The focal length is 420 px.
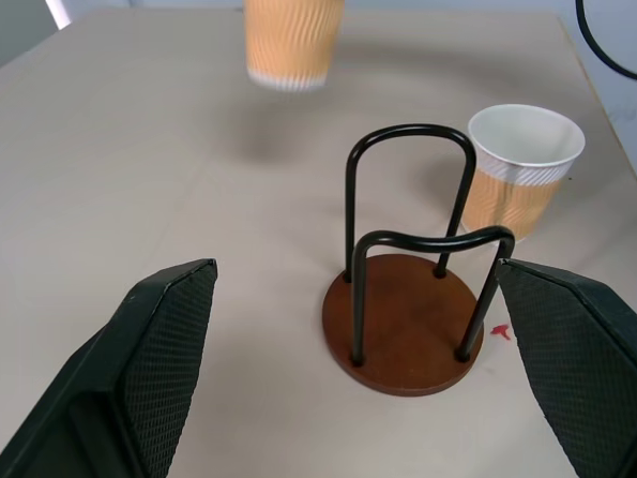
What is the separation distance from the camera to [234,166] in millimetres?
401

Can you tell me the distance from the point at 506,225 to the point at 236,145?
0.859 feet

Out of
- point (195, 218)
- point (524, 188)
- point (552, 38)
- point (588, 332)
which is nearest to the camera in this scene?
point (588, 332)

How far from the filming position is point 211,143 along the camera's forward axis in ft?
1.41

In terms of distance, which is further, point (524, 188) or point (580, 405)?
point (524, 188)

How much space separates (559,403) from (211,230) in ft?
0.99

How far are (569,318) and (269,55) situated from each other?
0.24 meters

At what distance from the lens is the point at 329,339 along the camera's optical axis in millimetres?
269

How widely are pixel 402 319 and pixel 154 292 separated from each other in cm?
22.0

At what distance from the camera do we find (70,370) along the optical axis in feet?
0.20

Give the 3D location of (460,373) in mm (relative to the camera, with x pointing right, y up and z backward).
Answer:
(83, -79, -248)

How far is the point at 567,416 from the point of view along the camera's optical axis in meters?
0.08

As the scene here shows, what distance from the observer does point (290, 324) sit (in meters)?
0.28

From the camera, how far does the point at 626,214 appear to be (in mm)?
331

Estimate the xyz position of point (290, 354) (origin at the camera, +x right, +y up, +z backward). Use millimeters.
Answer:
(-18, -74, -270)

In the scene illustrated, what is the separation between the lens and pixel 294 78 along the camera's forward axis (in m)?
0.27

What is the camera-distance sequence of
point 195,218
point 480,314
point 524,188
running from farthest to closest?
1. point 195,218
2. point 524,188
3. point 480,314

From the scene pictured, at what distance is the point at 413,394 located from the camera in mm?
246

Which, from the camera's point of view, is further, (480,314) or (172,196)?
(172,196)

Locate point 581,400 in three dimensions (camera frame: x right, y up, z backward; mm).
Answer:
(46, -28, -73)

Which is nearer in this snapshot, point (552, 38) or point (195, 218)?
point (195, 218)

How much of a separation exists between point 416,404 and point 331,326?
0.07 metres

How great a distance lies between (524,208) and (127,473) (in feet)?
0.92
